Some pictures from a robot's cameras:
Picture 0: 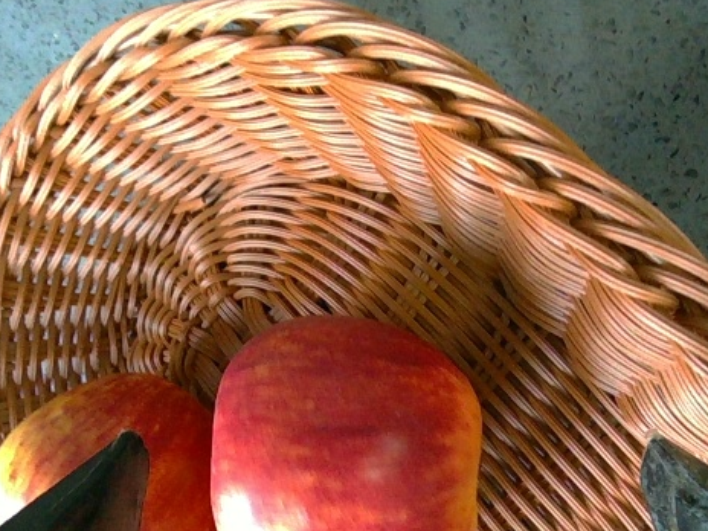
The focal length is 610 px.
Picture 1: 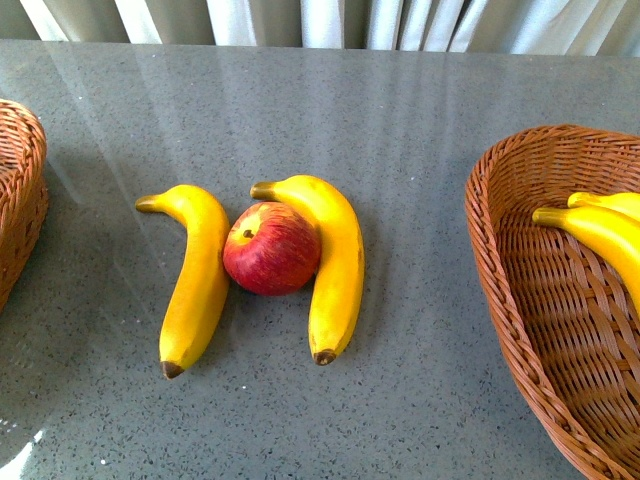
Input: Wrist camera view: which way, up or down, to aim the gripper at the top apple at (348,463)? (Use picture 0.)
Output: Down.
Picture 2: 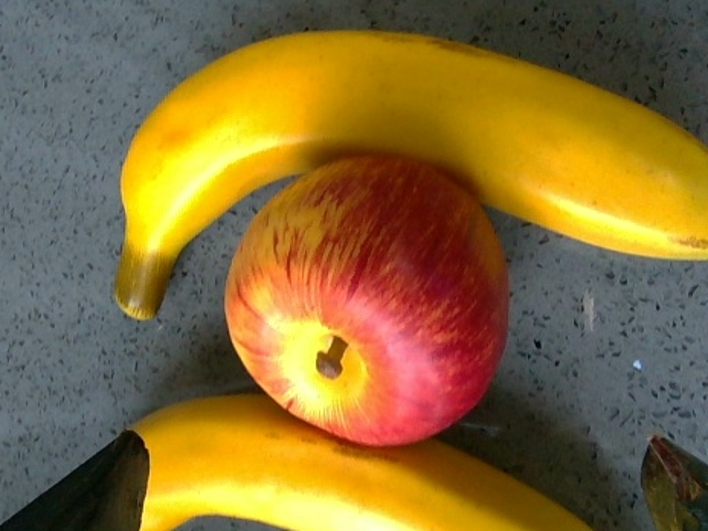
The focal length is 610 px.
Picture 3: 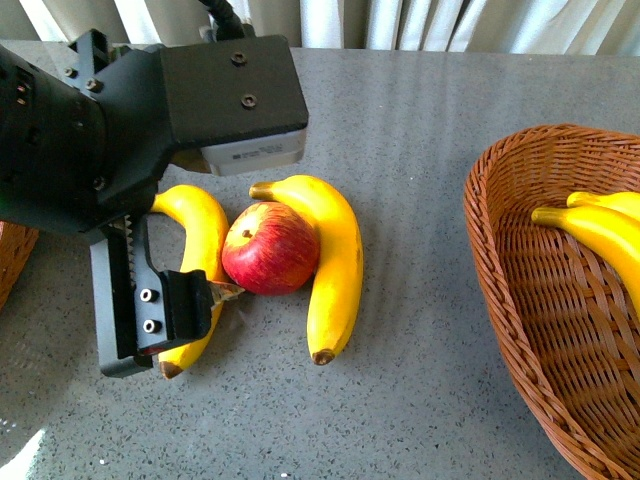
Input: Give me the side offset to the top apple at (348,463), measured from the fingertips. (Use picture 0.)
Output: 0.2 in to the left.
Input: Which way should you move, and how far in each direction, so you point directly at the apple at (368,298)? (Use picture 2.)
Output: 0.1 in to the left / 0.4 in up.
